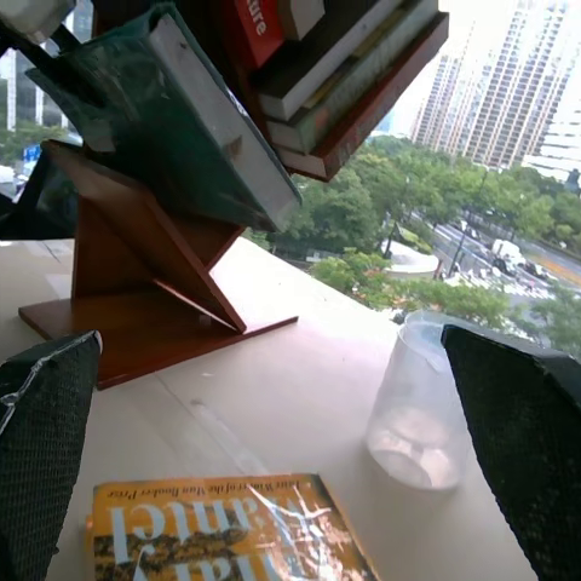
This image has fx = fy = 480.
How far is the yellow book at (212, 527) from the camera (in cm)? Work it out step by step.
Real span ≈ 15.2 cm
Edge pixels: (91, 527), (347, 527)
Apparent span = 347 - 91 = 256 px
Distance from the camera = focal length * real span / apparent span = 480 * 15.2 / 256 = 28.5 cm
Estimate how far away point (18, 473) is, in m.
0.066
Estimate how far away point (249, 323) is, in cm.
57.8
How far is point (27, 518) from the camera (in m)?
0.068
